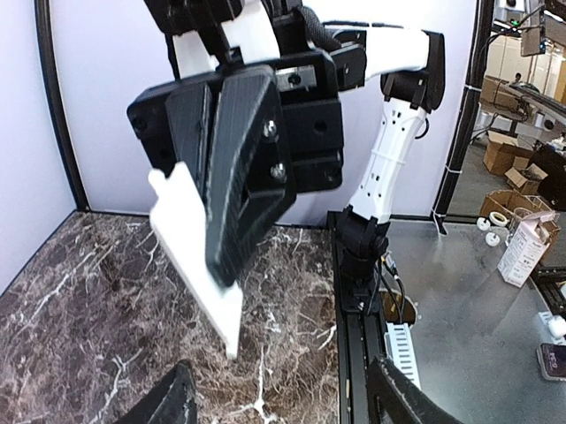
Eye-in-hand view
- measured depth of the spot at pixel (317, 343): 18 inches.
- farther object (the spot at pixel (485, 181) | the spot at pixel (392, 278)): The spot at pixel (485, 181).
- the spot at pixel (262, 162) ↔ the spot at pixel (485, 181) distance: 124 inches.
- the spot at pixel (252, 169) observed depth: 5 inches.
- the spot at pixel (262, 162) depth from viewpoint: 5 inches.
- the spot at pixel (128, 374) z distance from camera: 15 inches.
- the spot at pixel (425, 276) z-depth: 22 inches.
